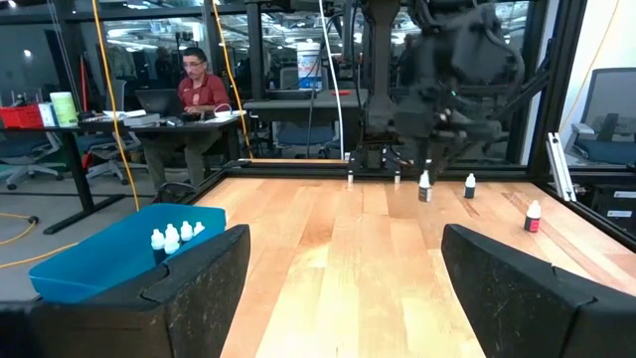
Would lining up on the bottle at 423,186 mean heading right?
Yes
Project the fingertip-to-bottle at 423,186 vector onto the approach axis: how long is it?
0.369 meters
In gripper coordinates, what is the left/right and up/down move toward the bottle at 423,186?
Right: 0.147 meters, then down: 0.120 meters
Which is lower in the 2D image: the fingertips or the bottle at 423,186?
The fingertips
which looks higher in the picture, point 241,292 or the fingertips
The fingertips
